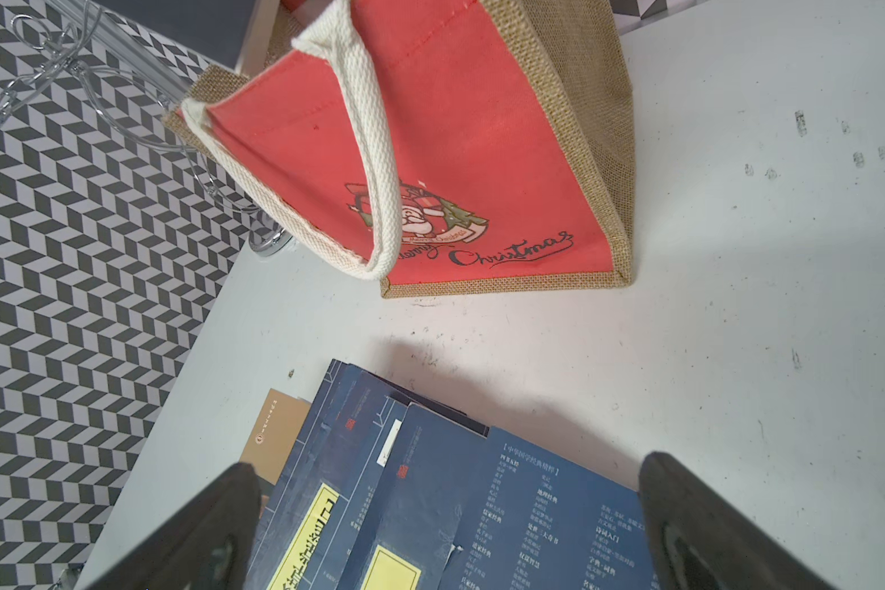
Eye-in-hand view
Before approaching the bag at (459, 68), the arm must first move 0.019 m to the right and 0.083 m up.
The TCP must translate sideways to align with the blue book at (402, 548), by 0.007 m to the left.
Measured from the camera, the bag at (459, 68) is 0.167 m away.
In the gripper frame, the vertical correction needed to align with the blue book at (402, 548) is 0.157 m down.
Along where the gripper points, the separation between its tips and the blue book at (402, 548) is 0.068 m.
